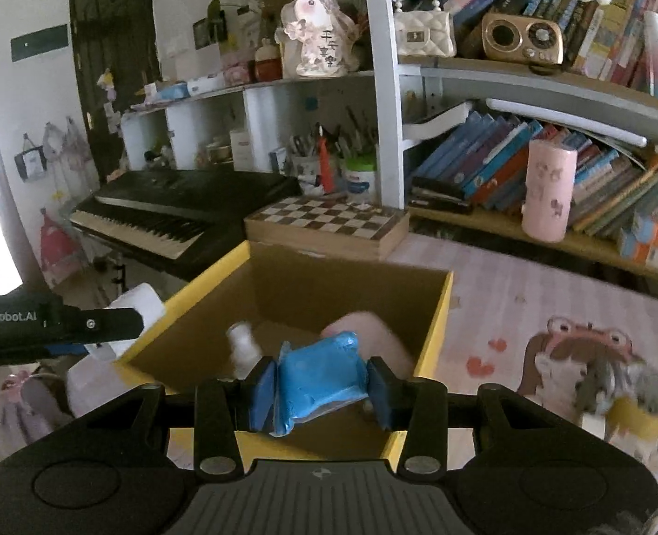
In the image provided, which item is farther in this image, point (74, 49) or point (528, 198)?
point (74, 49)

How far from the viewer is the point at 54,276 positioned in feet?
6.494

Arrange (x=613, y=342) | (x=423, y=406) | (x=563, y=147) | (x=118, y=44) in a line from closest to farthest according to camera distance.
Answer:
(x=423, y=406), (x=613, y=342), (x=563, y=147), (x=118, y=44)

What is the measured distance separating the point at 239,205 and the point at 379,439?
58.4cm

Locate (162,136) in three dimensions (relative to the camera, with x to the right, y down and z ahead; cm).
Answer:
(-70.1, -56.4, 128.6)

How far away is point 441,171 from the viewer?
2.145 feet

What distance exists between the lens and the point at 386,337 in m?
0.317

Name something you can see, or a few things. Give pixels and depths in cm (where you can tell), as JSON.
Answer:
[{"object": "yellow tape roll", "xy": [634, 414]}, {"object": "pink cylinder", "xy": [548, 191], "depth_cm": 47.3}, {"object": "chessboard box", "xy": [327, 223], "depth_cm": 60.3}, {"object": "black keyboard", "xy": [178, 209], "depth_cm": 79.8}, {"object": "small white bottle", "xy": [243, 342], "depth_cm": 25.8}, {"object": "blue plastic packet", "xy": [318, 379], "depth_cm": 12.6}]

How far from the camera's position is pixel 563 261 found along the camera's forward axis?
0.541 meters

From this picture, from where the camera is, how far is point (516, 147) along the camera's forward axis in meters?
0.543

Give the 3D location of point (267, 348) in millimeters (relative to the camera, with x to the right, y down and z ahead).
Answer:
(-74, 98, 407)

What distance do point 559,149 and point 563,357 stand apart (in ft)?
1.045

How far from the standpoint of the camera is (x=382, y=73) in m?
0.536

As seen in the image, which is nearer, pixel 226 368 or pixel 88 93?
pixel 226 368

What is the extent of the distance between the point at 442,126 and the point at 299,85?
55.0cm

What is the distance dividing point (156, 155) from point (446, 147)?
118.3cm

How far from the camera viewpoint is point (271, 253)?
0.393 m

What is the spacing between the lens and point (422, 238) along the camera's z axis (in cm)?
63.2
